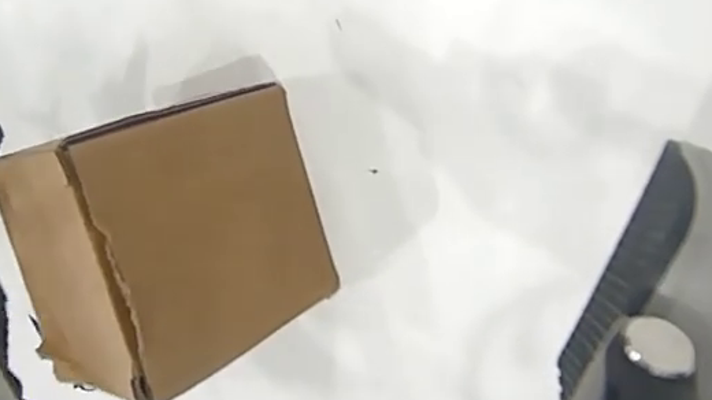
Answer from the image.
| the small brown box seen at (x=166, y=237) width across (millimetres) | 104 |
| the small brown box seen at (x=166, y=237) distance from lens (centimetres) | 19.3 |
